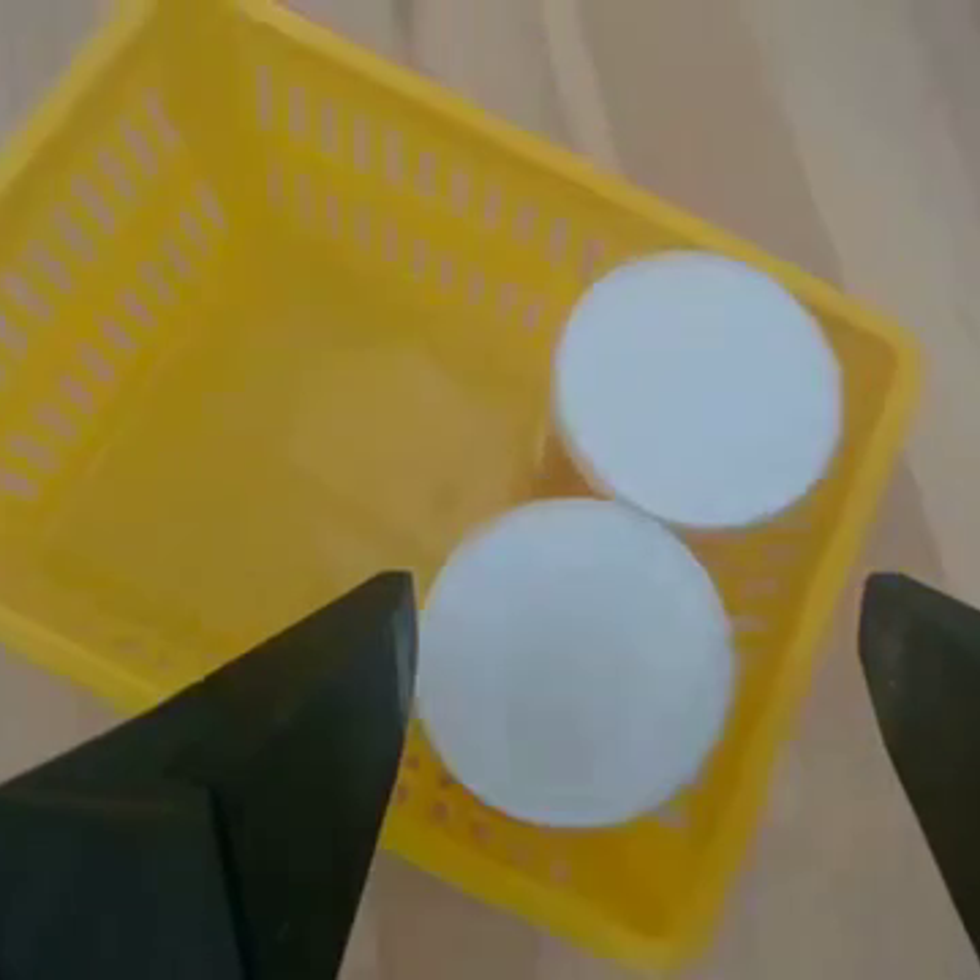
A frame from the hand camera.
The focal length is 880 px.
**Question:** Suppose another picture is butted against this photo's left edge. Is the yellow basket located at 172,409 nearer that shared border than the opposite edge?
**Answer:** yes

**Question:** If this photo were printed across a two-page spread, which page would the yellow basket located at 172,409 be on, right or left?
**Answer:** left

